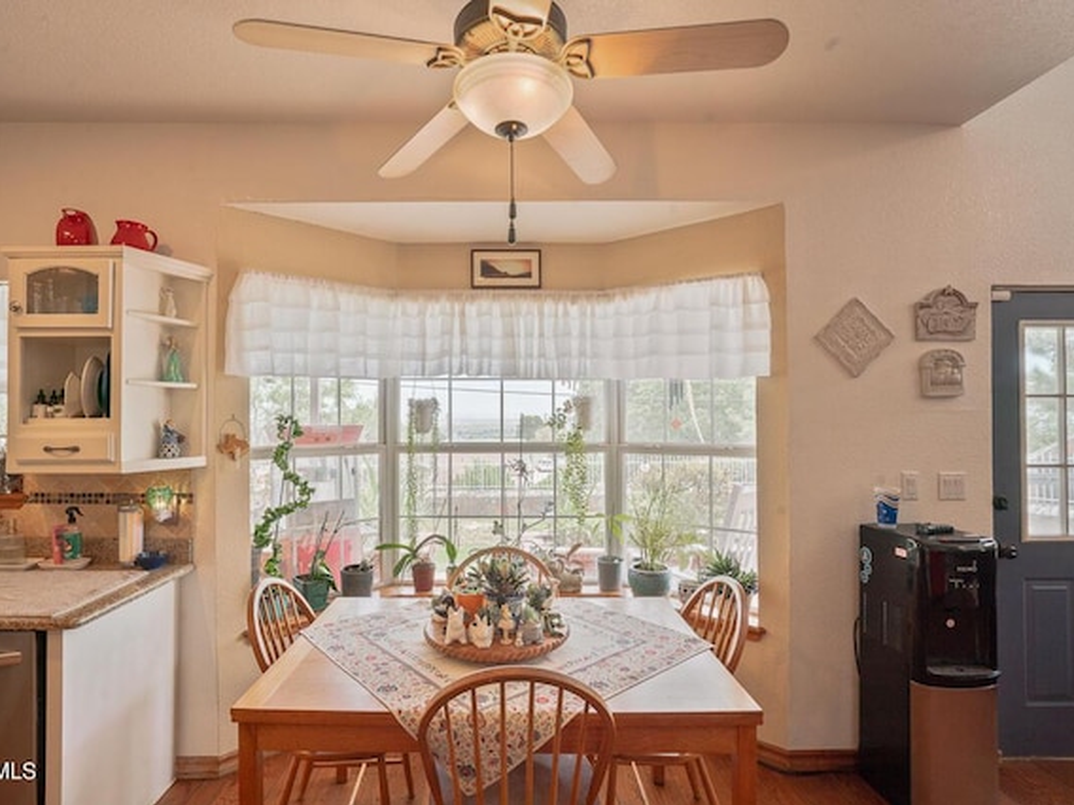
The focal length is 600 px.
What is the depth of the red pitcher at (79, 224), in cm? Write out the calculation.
Opposite edges: (55, 231), (96, 231)
Physical size ≈ 15.6 cm
Size in the image = 96 - 55 = 41 px
Distance from the camera = focal length * physical size / size in the image = 600 * 15.6 / 41 = 228.3 cm
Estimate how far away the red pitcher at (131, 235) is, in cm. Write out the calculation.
Opposite edges: (113, 233), (159, 241)
Physical size ≈ 18.0 cm
Size in the image = sqrt((159 - 113)^2 + (241 - 233)^2) = 47 px
Distance from the camera = focal length * physical size / size in the image = 600 * 18.0 / 47 = 229.8 cm
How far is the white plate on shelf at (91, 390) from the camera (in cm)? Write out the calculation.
Opposite edges: (92, 356), (89, 417)
Physical size ≈ 22.8 cm
Size in the image = sqrt((92 - 89)^2 + (417 - 356)^2) = 61 px
Distance from the camera = focal length * physical size / size in the image = 600 * 22.8 / 61 = 224.3 cm
